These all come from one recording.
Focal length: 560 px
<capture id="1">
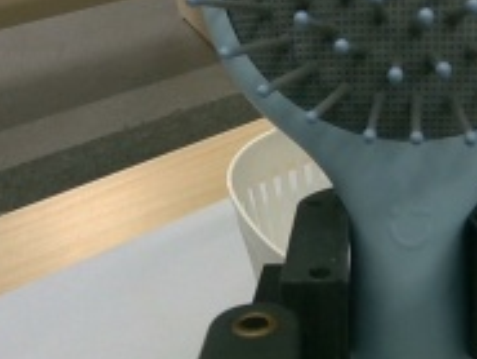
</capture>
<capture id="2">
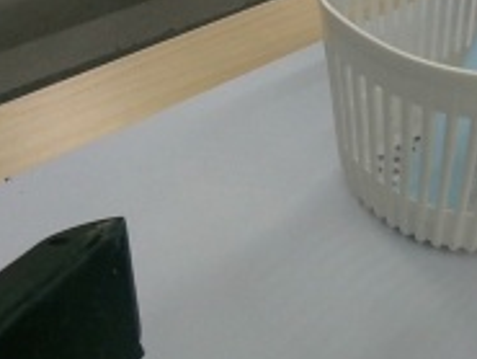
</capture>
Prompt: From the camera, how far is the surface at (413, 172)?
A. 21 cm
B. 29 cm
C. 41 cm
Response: A.

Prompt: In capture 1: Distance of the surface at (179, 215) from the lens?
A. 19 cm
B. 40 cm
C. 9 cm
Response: B.

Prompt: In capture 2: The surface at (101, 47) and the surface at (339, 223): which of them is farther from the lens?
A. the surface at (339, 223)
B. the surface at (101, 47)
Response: B.

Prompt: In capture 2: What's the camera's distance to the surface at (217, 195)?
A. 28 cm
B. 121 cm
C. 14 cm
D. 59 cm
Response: A.

